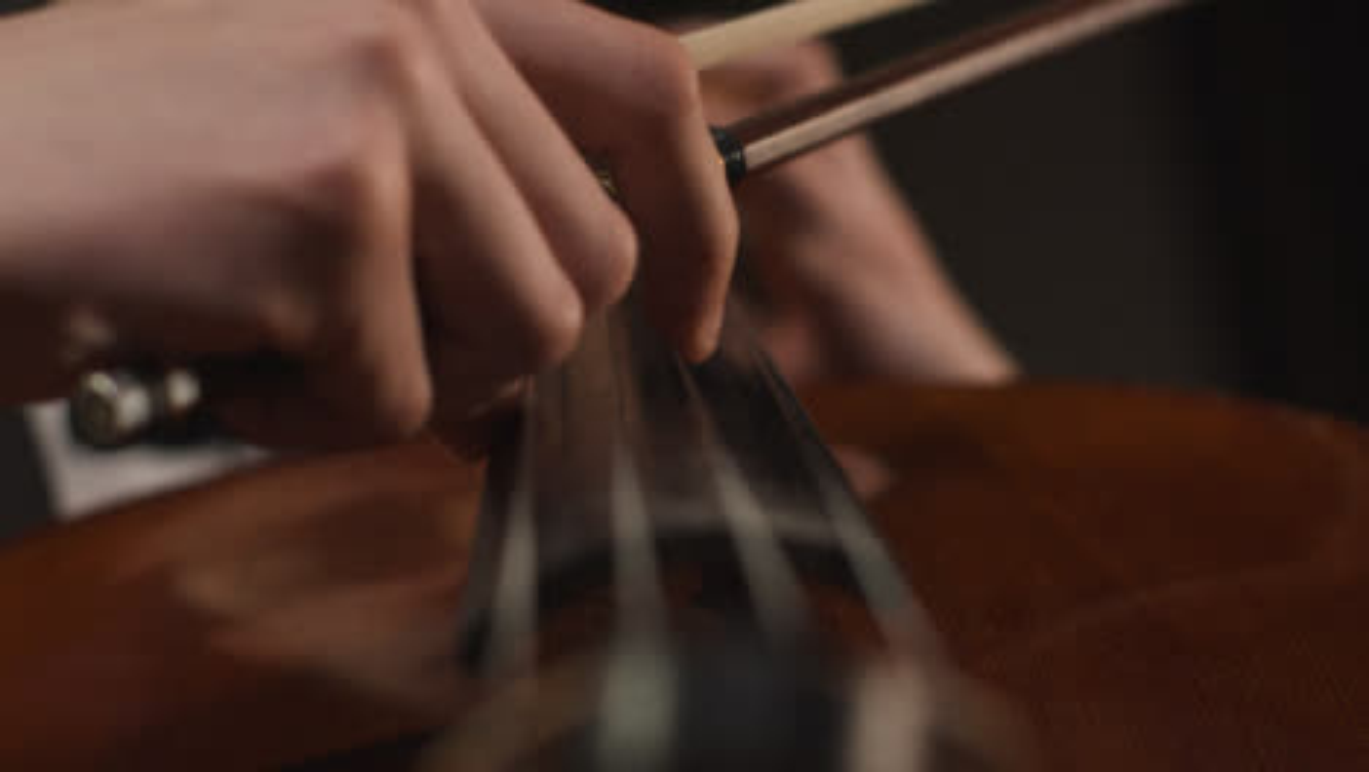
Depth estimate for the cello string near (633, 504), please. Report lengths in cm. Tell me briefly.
The camera sees the cello string near (633, 504) at a depth of 36 cm.
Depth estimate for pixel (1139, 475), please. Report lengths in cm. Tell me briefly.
The camera sees pixel (1139, 475) at a depth of 42 cm.
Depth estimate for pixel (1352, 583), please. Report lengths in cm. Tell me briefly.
The camera sees pixel (1352, 583) at a depth of 37 cm.
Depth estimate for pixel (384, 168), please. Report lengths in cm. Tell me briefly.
The camera sees pixel (384, 168) at a depth of 28 cm.
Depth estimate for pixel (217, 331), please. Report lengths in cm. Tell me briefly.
The camera sees pixel (217, 331) at a depth of 28 cm.
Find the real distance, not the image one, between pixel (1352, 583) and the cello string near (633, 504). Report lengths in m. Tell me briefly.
As the crow flies, pixel (1352, 583) to the cello string near (633, 504) is 0.13 m.
